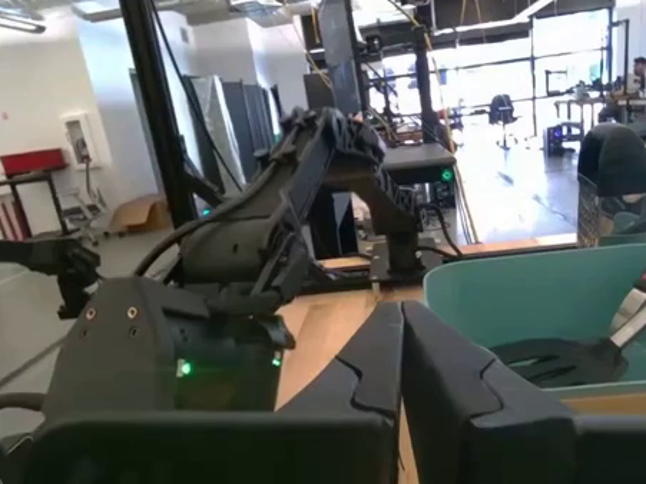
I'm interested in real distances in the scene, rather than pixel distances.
how far is it the spot at <345, 228> to the spot at <626, 222>
Roughly is fine.
88 centimeters
How far is the spot at <345, 228> from where the picture was taken? Roughly is fine.
132 centimeters
distance from camera to the spot at <613, 6>? Roughly is fine.
416 centimeters
So is the spot at <513, 334> further from the camera than 30 centimeters, would you say?
yes
The spot at <337, 348>: less than 48 centimeters from camera?
no
How far from the spot at <457, 3> is the spot at <337, 348>? Roughly is fine.
491 centimeters
Depth reading at the spot at <457, 3>? Roughly is fine.
457 centimeters
I want to know how far the spot at <444, 437> is from the camera. Roughly is fine.
7 centimeters
